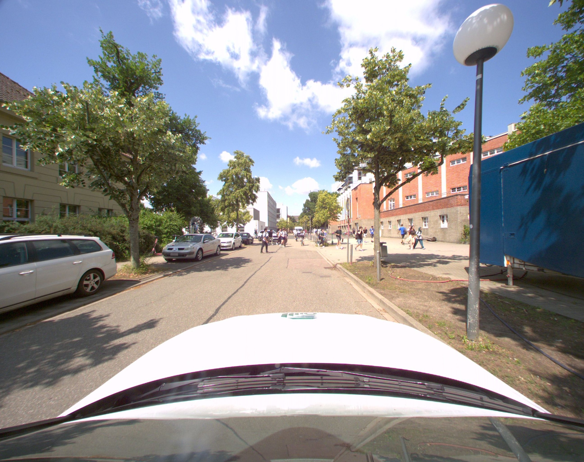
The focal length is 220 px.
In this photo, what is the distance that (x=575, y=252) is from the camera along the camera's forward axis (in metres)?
3.66

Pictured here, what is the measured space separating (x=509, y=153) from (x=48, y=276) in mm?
9901

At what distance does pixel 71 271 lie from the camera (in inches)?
189

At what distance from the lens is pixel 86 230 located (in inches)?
397

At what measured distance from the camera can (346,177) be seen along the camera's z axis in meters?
9.38

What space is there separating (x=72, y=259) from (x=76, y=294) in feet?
2.69

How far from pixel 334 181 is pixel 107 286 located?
8483mm

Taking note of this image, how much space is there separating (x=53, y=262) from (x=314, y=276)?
6.52m

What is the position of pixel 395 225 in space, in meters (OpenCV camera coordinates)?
(13.89, -0.53, 30.42)

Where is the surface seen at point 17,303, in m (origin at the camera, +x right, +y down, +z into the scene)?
(-4.87, 1.27, 3.81)

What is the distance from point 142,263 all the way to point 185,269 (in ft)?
5.10

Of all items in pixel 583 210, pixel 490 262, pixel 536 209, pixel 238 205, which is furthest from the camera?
pixel 238 205

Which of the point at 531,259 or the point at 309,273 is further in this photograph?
the point at 309,273

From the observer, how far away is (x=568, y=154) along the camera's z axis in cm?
372

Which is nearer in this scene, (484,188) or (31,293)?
(31,293)

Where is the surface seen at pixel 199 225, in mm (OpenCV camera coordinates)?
(-11102, -460, 25092)

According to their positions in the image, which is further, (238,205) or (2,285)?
(238,205)

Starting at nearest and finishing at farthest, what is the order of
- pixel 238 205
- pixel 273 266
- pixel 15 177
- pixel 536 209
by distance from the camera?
1. pixel 536 209
2. pixel 273 266
3. pixel 15 177
4. pixel 238 205

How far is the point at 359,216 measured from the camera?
37.4 metres

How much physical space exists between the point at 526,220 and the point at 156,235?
17828mm

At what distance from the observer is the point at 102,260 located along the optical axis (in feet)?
18.6

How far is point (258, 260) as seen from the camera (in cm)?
1165

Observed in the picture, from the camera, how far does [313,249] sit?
59.8 ft
